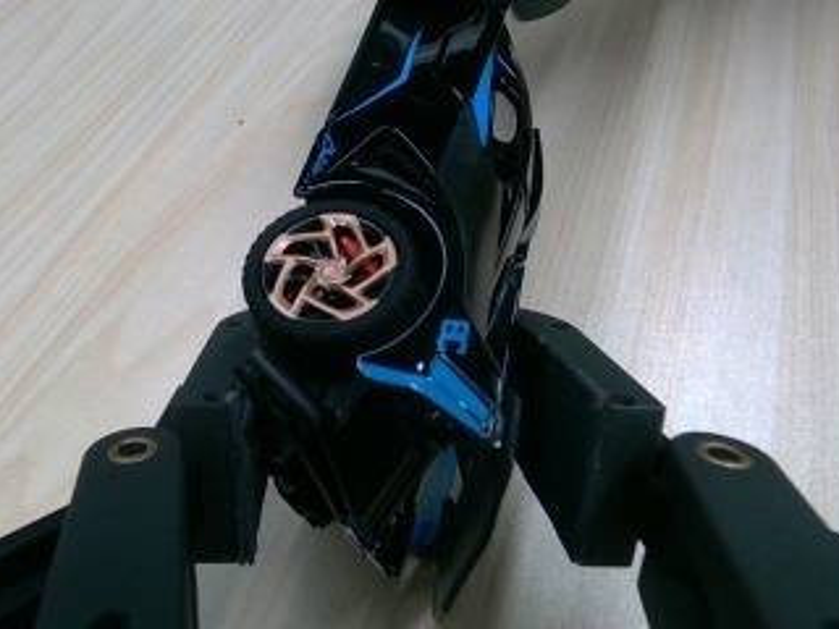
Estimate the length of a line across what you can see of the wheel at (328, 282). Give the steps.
Actual span ≈ 2.3 cm
Opposite edges: (257, 323), (410, 236)
Apparent span = √((410 − 257)² + (323 − 236)²) = 176 px
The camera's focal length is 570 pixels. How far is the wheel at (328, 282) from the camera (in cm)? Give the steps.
Depth = focal length × actual span / apparent span = 570 × 2.3 / 176 = 7.4 cm
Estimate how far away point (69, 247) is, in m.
0.167
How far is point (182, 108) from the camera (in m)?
0.197
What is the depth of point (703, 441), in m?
0.065
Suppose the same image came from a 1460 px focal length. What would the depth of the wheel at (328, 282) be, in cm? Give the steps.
Depth = focal length × actual span / apparent span = 1460 × 2.3 / 176 = 19.1 cm
